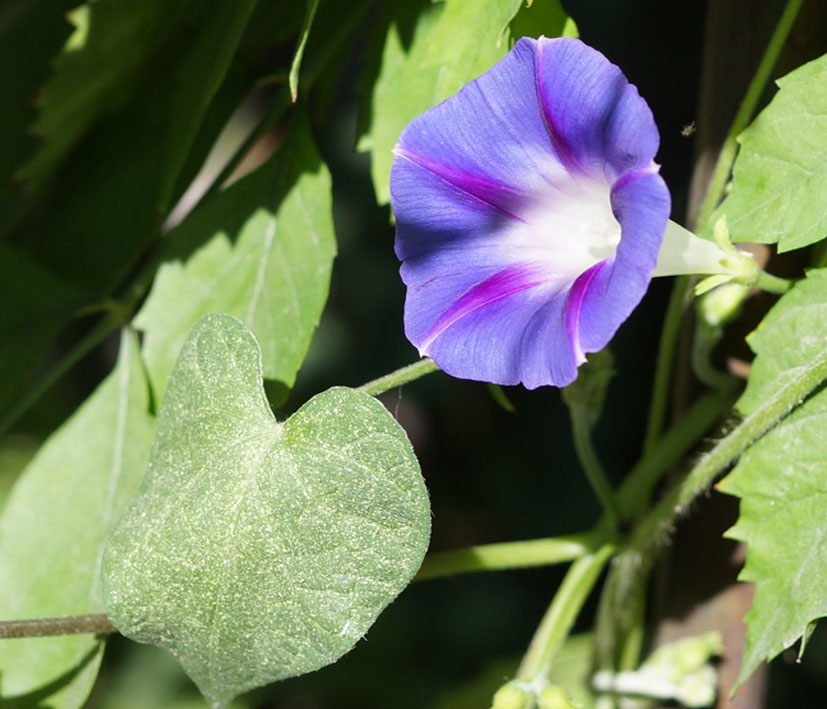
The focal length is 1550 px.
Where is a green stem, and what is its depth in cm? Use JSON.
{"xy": [509, 556], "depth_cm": 28.0}
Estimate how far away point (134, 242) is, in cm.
32.6
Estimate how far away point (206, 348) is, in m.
0.251
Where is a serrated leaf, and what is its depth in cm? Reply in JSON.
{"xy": [250, 262], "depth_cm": 28.4}
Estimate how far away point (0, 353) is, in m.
0.313
